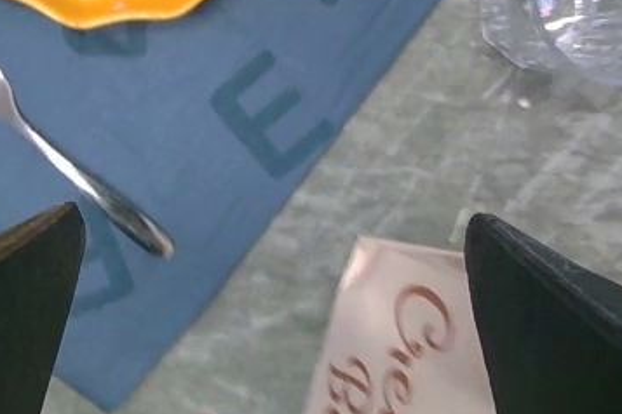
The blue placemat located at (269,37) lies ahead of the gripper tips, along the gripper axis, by 7.3in.
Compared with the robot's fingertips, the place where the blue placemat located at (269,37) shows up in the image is higher.
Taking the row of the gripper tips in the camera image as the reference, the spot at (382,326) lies below it.
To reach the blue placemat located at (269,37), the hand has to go left.
